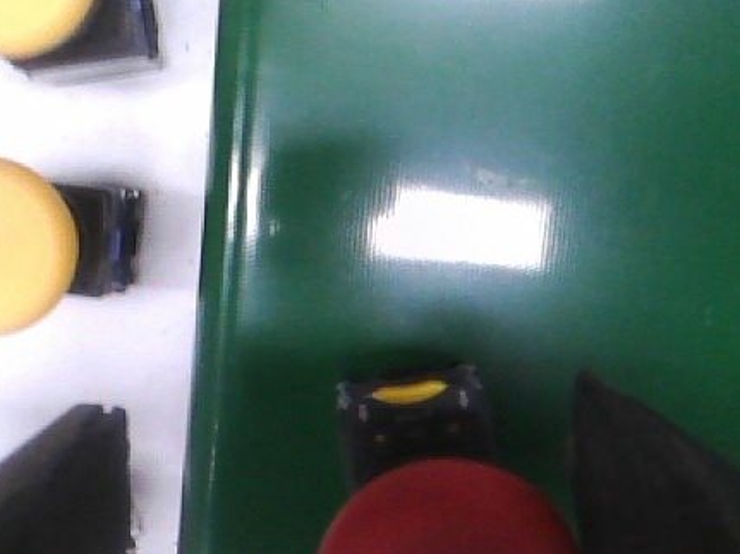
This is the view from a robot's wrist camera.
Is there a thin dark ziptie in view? no
Compared with the spot at pixel (380, 331), is the spot at pixel (598, 453) closer to the camera? yes
Tell me how far into the scene the green belt @ (569, 146) sits, measured from the camera. Give it in centimeters. 18.7 centimeters
